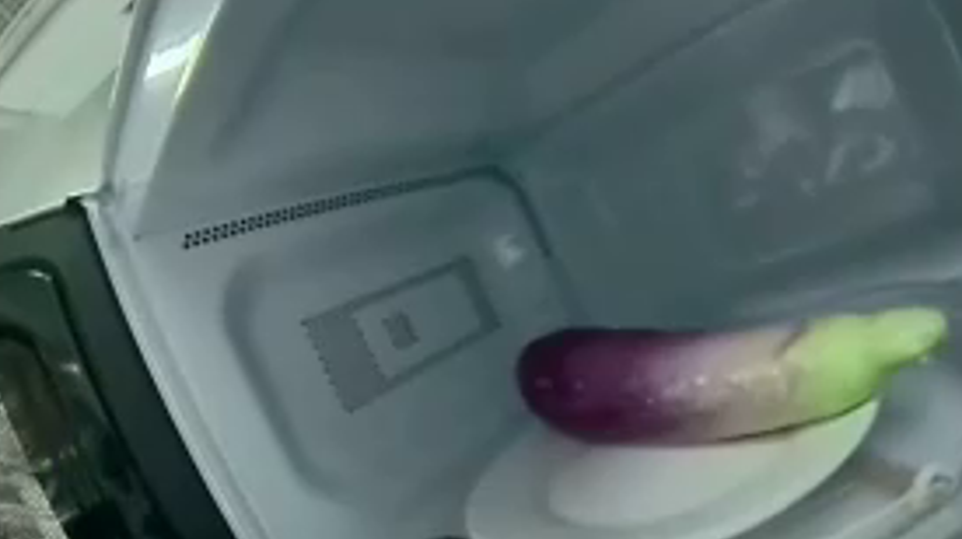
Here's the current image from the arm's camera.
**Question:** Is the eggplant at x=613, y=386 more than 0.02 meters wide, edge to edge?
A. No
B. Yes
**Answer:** B

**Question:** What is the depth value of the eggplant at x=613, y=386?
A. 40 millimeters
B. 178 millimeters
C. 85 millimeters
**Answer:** B

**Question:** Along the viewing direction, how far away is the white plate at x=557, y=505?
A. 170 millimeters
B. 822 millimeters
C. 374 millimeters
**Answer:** A

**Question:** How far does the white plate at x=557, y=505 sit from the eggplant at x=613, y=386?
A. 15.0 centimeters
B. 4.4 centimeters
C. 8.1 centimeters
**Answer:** B

